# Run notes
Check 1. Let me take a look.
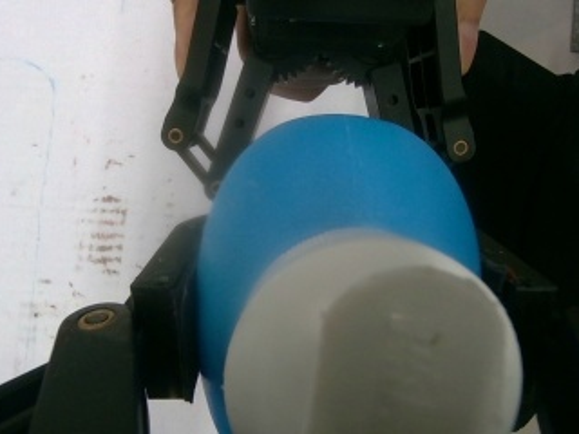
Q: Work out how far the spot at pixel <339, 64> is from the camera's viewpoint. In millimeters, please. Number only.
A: 137
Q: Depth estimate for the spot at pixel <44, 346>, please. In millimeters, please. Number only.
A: 354
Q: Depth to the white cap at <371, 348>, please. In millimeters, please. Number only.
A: 51
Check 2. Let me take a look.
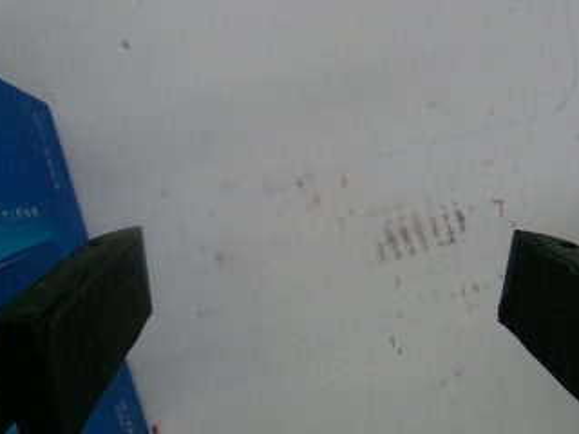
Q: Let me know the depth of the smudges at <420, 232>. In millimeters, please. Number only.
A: 294
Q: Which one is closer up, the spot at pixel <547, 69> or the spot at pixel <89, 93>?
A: spot at pixel <89, 93>
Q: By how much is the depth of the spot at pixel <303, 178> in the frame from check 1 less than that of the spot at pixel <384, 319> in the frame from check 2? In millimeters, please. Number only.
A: 227
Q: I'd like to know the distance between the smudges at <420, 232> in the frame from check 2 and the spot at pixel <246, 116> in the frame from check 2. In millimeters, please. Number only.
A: 152
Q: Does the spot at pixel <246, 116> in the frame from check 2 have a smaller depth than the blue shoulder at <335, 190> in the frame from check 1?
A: no
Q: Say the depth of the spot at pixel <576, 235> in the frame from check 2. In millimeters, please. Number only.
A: 311
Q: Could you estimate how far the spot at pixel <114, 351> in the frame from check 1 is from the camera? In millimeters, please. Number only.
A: 62
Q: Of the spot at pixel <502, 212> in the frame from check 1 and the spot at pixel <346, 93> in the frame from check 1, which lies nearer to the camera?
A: spot at pixel <346, 93> in the frame from check 1
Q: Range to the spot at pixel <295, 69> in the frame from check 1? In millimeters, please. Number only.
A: 139
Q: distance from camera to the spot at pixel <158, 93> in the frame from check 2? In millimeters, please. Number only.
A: 264
